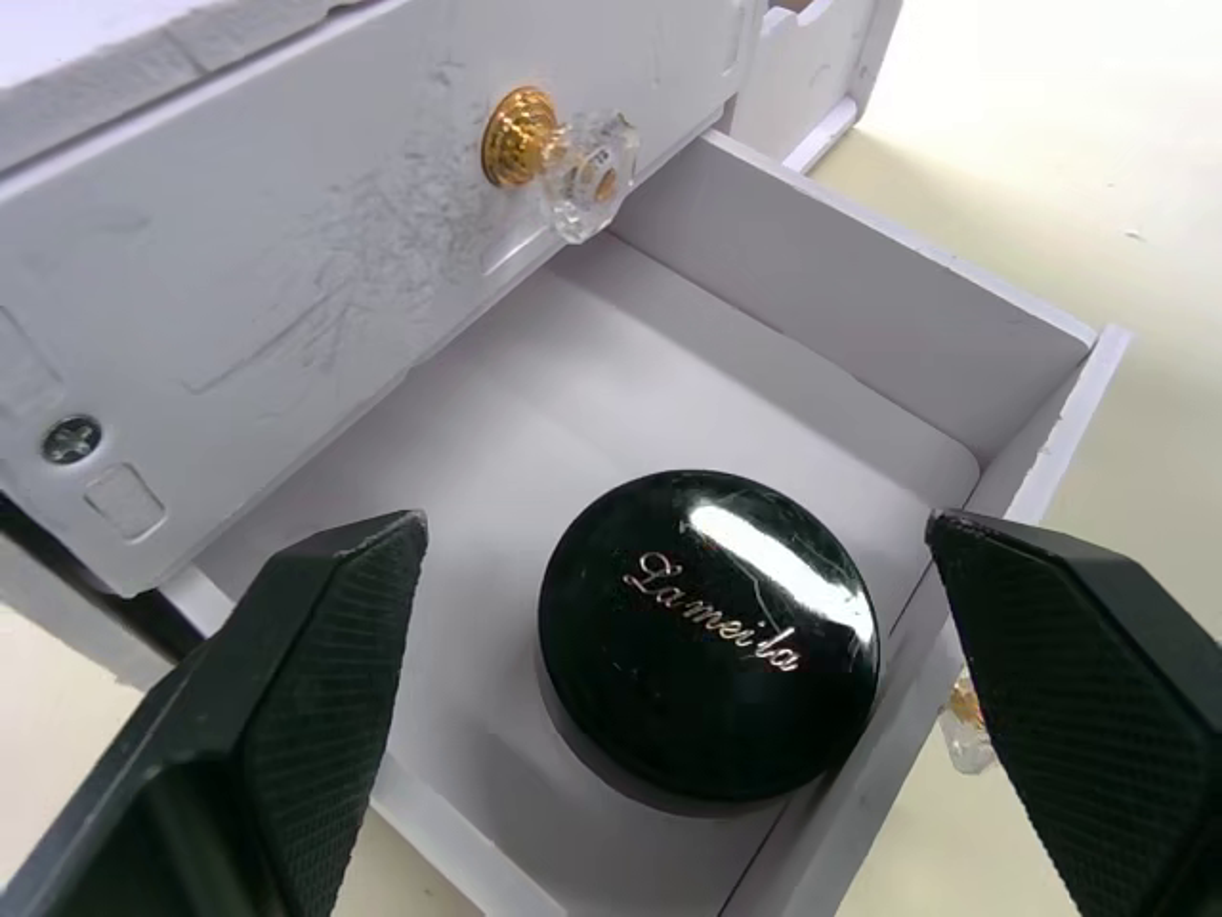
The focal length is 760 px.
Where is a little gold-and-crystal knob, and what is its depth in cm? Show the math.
Position in the image: (579, 163)
Edge pixels: (499, 103), (622, 200)
Apparent size = √((622 - 499)² + (200 - 103)²) = 157 px
Physical size ≈ 2.2 cm
Distance = focal length · physical size / apparent size = 760 · 2.2 / 157 = 10.6 cm
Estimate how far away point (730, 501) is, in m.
0.098
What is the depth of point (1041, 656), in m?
0.072
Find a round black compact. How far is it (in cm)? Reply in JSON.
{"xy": [711, 629], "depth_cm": 8.8}
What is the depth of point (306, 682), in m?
0.061
